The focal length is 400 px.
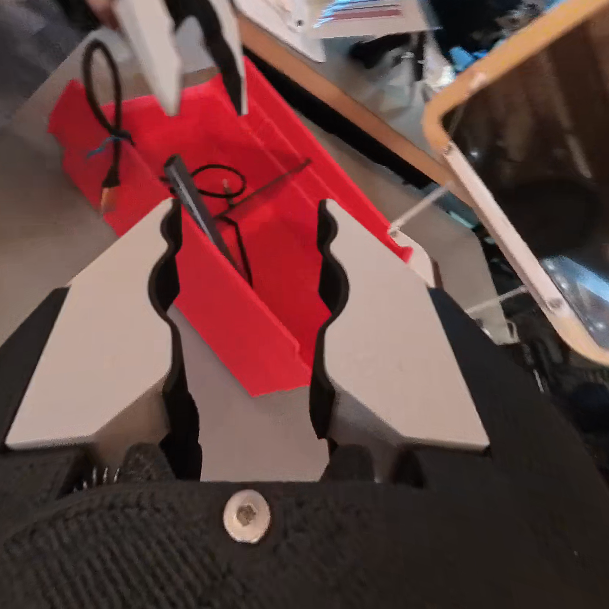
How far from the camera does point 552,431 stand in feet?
0.24

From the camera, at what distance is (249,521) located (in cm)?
5.9

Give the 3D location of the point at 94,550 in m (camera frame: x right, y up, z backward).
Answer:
(-0.025, -0.028, -0.050)

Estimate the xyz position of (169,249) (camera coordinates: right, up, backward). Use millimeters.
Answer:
(-37, 15, -102)

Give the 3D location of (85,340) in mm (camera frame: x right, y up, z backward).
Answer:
(-44, -7, -77)

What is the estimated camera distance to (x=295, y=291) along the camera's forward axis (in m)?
0.44

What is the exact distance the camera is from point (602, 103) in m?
0.41

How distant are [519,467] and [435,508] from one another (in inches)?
0.70

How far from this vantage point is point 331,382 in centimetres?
7.6

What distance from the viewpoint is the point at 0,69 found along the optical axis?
1.02 meters

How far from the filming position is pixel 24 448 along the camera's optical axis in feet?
0.20

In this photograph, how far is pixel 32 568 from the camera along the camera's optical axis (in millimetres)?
48

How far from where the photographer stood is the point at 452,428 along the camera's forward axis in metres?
0.07

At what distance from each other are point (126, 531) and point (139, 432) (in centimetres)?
2.0
